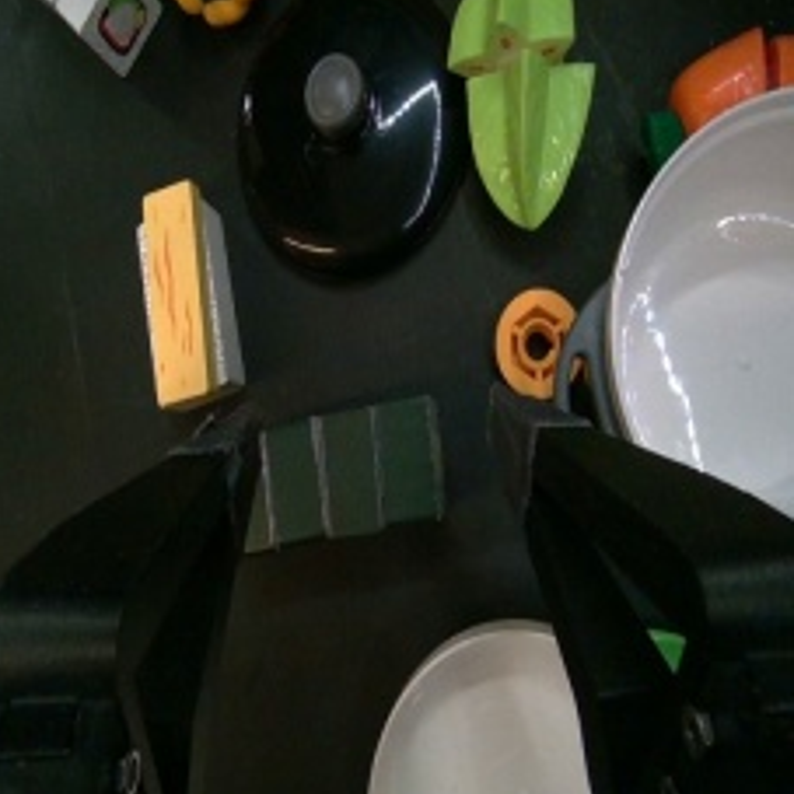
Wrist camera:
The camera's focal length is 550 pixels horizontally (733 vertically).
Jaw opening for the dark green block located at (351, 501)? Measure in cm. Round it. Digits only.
2
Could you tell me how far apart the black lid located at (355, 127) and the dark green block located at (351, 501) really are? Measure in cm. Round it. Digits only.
12
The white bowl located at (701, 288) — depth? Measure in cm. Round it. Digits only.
22
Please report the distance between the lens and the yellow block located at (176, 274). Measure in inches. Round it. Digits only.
10
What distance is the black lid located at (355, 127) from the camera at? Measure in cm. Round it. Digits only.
25
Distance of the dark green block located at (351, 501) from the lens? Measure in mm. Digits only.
217
